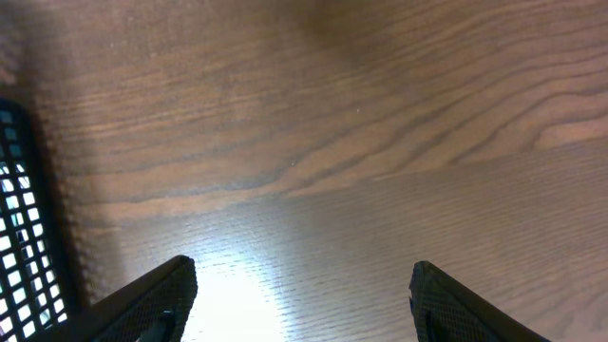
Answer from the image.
How far off is the spot at pixel [164, 120] from whoever took this picture? Roughly is fine.
0.25 meters
What distance separates the spot at pixel [303, 59] from the spot at pixel [16, 284]? Roughly is fine.
0.26 meters
What's the camera's distance to the spot at pixel [136, 75]? Roughly is fine.
0.25 meters
Taking depth into account, what's the distance between the spot at pixel [545, 282] and the spot at pixel [164, 120]? Roughly is fine.
0.36 meters
I'd like to know how much farther the spot at pixel [545, 282] is than the spot at pixel [16, 284] from where the camera is. Roughly is fine.
0.07 meters
What is the depth value of the spot at pixel [109, 116]? Roughly is fine.
0.25 meters
Please compute the straight-line distance between the spot at pixel [313, 324] and the spot at pixel [109, 116]. Roughly is fine.
0.25 meters
the spot at pixel [303, 59] further than 0.6 meters from cam
no
